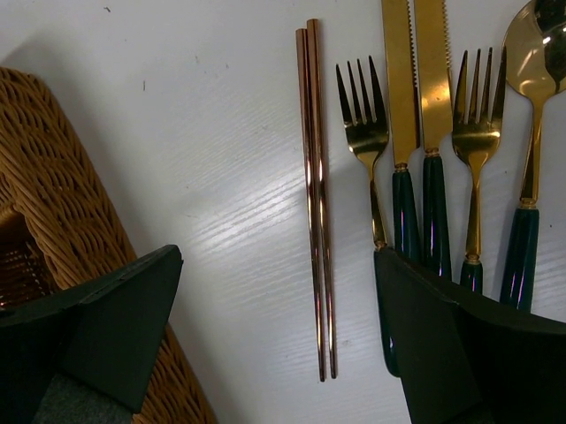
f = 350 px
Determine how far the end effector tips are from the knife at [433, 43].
0.140 m
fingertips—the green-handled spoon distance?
0.160 m
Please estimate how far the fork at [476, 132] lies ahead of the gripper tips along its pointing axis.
0.069 m
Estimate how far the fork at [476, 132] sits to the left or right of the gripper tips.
right by 0.104 m
